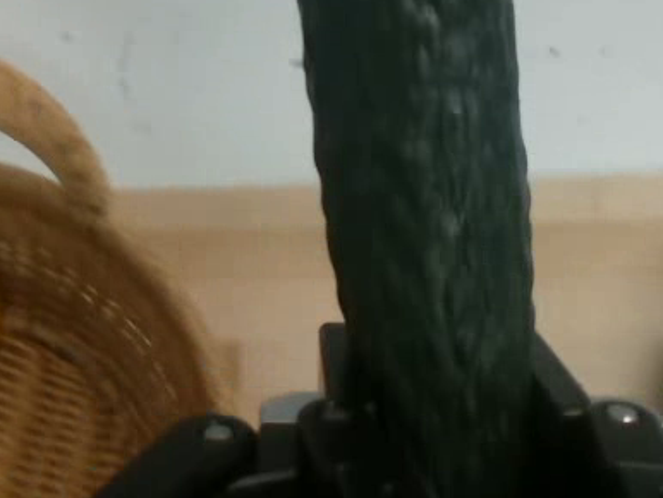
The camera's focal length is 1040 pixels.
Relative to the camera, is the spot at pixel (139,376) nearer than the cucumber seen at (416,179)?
No.
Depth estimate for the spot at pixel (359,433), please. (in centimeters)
Close to 12.8 centimeters.
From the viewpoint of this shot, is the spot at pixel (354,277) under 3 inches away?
No.
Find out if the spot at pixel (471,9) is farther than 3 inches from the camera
Yes.
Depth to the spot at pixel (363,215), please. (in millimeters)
Its depth is about 140 millimeters.
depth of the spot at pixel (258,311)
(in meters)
Somewhere near 0.424 meters.
